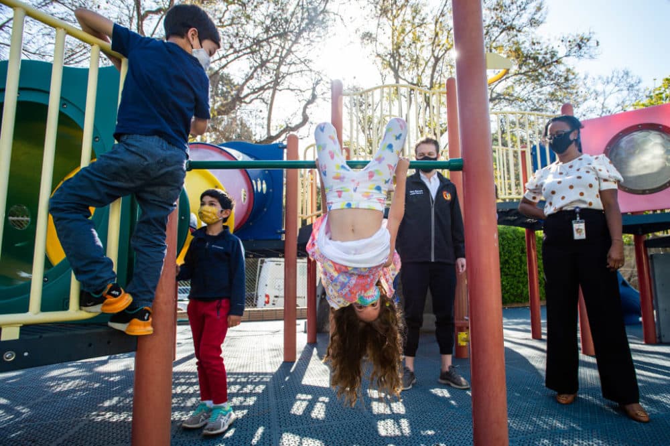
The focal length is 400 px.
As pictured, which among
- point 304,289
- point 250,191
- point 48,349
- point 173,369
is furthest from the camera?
point 304,289

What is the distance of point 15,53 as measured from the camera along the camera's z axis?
1.31 metres

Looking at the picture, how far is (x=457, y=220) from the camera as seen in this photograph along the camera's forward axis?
304 centimetres

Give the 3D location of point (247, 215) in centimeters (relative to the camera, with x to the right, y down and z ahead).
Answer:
(-91, -8, 418)

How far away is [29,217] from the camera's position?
2.24 meters

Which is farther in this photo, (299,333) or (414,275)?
(299,333)

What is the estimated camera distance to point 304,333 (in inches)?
221

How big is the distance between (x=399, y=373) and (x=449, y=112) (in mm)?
2381

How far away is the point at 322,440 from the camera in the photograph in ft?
6.11

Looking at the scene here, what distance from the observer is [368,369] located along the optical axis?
3.33 m

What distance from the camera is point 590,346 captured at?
146 inches

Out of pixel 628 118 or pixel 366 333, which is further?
pixel 628 118

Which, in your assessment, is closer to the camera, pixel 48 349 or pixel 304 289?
pixel 48 349

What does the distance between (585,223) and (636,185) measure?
7.03ft

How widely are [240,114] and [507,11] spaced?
9.66 metres

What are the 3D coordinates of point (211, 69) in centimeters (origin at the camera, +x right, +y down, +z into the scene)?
(-383, -475, 1248)

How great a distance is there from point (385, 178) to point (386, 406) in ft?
4.32

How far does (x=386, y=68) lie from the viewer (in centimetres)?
1384

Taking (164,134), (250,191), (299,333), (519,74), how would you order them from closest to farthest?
1. (164,134)
2. (250,191)
3. (299,333)
4. (519,74)

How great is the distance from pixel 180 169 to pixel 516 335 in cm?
475

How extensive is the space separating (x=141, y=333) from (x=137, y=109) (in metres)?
0.84

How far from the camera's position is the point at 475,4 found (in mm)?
1648

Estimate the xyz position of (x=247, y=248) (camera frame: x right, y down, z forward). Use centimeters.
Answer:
(-95, 27, 437)
